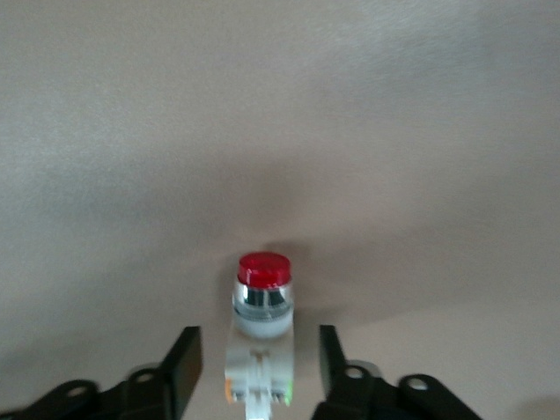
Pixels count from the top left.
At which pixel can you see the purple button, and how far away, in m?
I can't see the purple button here.
